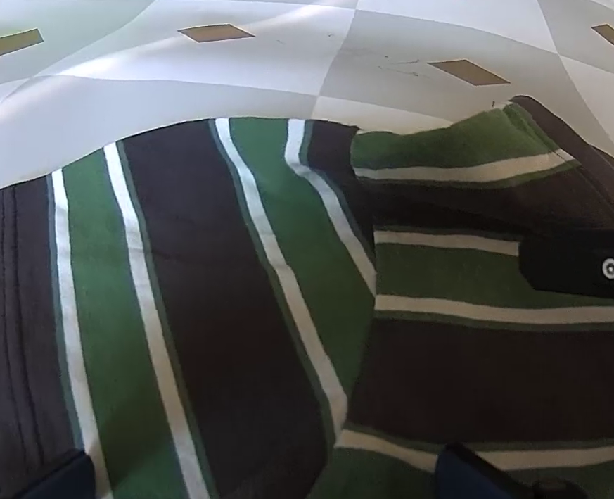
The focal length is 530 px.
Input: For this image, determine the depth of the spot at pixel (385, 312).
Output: The spot at pixel (385, 312) sits about 0.171 m away.
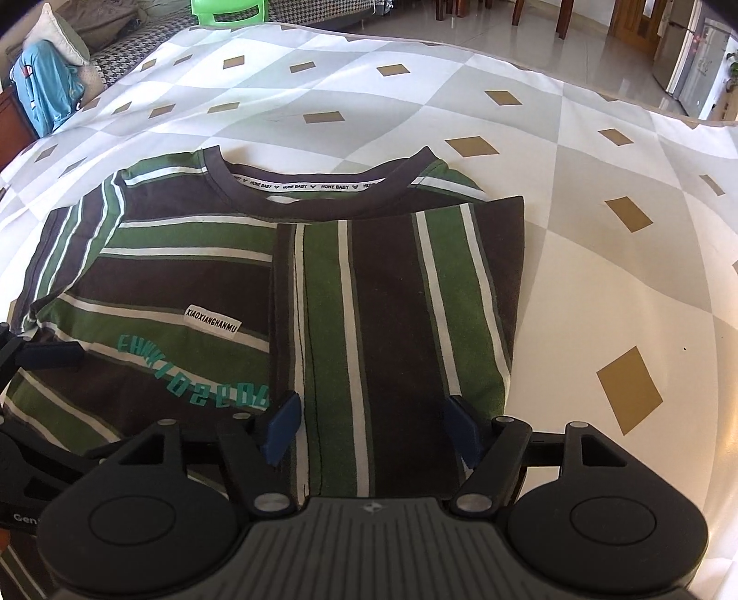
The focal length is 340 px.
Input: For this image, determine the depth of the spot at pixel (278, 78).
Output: The spot at pixel (278, 78) sits about 0.445 m away.
